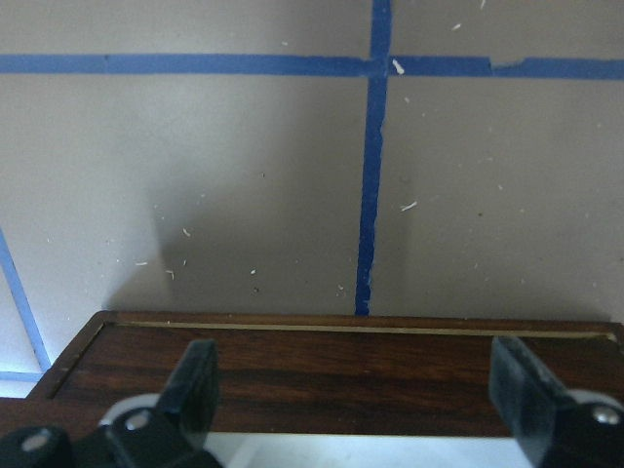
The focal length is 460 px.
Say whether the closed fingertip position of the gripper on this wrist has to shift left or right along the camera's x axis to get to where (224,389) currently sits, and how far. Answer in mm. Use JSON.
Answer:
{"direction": "left", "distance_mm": 64}

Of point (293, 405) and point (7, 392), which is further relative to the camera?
point (7, 392)

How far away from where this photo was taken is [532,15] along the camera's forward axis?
214mm

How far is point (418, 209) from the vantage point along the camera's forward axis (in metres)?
0.265

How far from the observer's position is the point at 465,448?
0.203 metres

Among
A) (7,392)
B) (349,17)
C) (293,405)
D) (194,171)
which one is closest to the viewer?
(349,17)

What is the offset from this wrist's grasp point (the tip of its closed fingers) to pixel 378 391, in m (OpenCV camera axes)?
(0.021, 0.048, 0.090)

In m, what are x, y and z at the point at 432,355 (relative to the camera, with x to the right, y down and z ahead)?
(0.067, 0.073, 0.271)

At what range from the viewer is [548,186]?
0.253 metres

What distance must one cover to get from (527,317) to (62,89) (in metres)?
0.309

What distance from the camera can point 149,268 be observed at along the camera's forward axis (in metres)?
0.298

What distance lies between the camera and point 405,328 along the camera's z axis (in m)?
0.291

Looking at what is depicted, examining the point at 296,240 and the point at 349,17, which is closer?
the point at 349,17

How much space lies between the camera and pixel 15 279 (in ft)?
1.020

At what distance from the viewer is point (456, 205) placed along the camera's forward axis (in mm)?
262

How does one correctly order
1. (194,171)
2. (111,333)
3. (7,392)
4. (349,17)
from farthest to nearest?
(7,392)
(111,333)
(194,171)
(349,17)

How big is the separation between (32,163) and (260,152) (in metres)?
0.138

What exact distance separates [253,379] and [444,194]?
0.496 ft

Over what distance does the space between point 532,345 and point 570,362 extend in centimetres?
2.2

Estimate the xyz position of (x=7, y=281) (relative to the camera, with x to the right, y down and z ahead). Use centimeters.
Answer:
(-21.5, 3.3, 31.2)

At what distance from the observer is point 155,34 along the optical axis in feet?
0.754

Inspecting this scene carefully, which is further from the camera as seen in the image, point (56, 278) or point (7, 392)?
point (7, 392)

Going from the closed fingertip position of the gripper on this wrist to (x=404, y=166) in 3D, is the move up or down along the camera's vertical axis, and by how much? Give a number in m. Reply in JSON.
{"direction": "up", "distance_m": 0.076}

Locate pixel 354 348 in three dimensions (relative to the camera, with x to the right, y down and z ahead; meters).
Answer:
(0.021, 0.071, 0.278)

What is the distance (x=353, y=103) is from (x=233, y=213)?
0.096 metres

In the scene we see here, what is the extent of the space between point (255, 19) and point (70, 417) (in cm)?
22.0

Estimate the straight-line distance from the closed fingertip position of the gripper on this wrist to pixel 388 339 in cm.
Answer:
13.2
